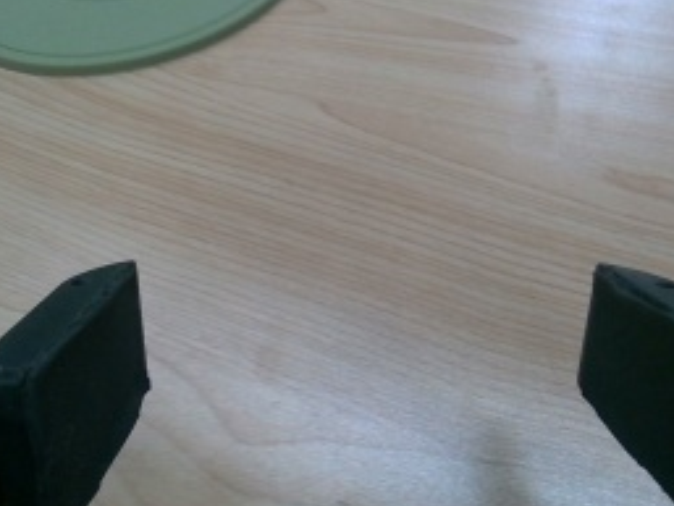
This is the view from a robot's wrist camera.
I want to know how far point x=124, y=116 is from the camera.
About 19.1 centimeters from the camera.

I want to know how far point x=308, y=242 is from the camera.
About 16.1 centimeters from the camera.

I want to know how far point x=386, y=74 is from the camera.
About 19.8 centimeters from the camera.

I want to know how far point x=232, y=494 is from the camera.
About 12.5 centimeters from the camera.

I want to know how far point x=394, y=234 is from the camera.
About 16.2 centimeters from the camera.

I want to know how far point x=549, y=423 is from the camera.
About 13.3 centimeters from the camera.

